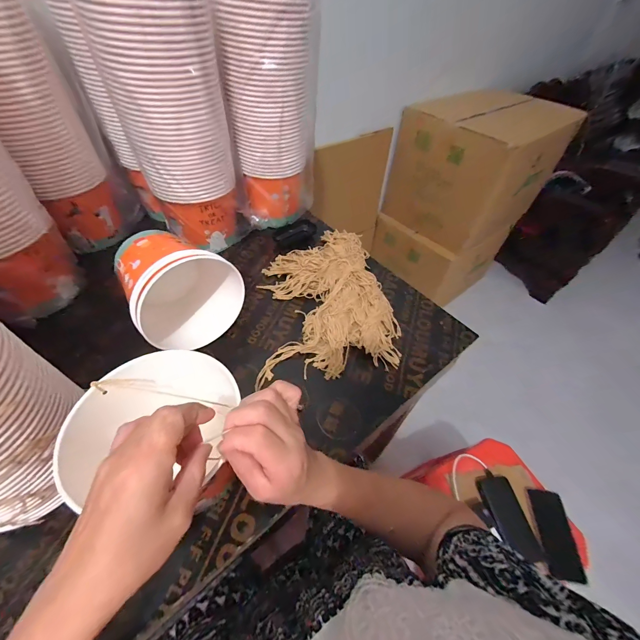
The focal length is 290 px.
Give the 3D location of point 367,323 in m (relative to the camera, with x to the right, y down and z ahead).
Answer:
(0.083, 0.007, 0.513)

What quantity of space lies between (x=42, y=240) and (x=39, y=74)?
9.89 inches

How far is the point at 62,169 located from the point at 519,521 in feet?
3.774

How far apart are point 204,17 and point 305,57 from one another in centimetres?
18.3

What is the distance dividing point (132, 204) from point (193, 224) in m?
0.227

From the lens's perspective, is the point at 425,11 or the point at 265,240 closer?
the point at 265,240

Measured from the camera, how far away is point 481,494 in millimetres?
670

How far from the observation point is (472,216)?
53.49 inches

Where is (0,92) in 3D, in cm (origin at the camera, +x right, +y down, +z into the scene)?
(-45.8, -32.6, 42.1)

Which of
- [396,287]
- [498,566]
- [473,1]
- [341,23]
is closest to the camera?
[498,566]

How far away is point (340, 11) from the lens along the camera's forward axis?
1253 mm

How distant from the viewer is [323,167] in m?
1.569

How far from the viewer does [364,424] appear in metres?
0.446

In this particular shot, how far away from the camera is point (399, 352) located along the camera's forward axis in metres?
0.517

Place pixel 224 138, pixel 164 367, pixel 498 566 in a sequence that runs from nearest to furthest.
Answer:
pixel 498 566
pixel 164 367
pixel 224 138

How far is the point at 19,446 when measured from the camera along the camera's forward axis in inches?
10.91

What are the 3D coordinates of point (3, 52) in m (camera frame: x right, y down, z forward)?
(-0.443, -0.374, 0.411)

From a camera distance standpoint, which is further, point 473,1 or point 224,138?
point 473,1

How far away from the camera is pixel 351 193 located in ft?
5.248

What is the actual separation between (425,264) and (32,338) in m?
1.452

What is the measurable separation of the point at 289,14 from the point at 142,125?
0.289m

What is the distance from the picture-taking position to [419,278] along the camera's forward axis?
1.595m

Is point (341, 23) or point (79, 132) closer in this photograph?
point (79, 132)
